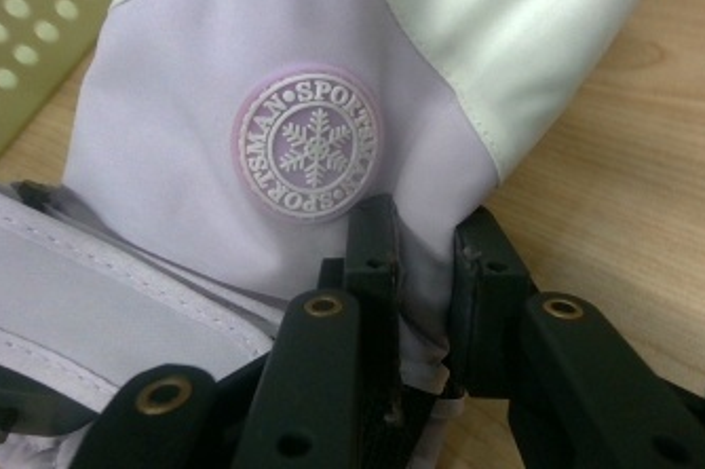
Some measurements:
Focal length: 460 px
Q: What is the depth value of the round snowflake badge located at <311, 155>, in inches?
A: In this image, the depth of the round snowflake badge located at <311, 155> is roughly 3.5 inches.
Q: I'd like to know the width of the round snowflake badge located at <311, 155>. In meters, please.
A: To fit around the round snowflake badge located at <311, 155>, the fingers should spread 0.027 meters.
